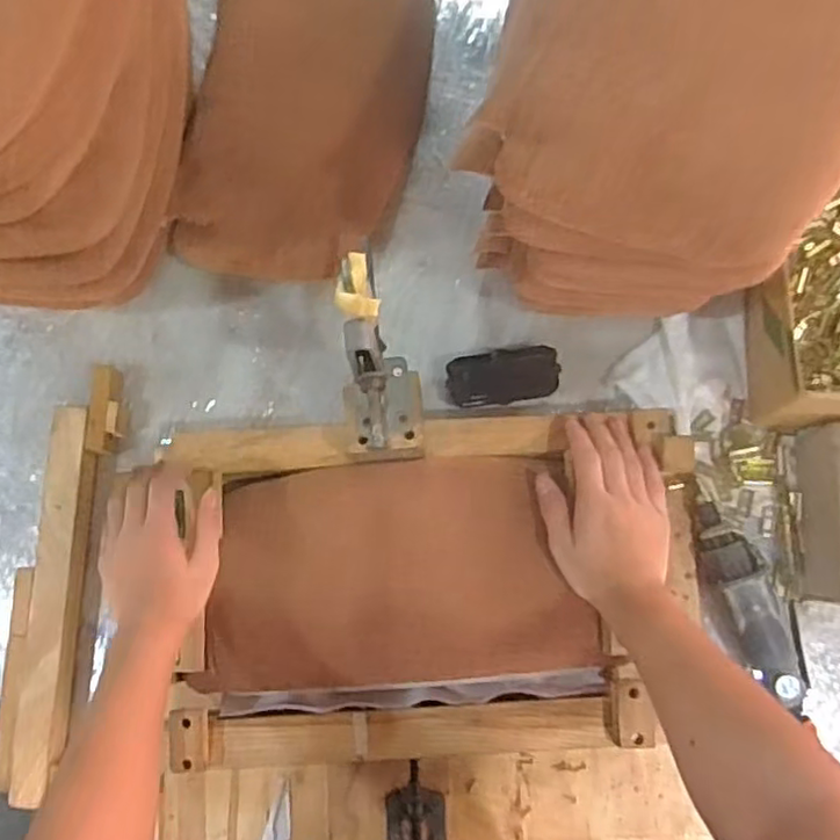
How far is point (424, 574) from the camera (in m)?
0.666
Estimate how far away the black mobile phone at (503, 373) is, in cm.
74.8
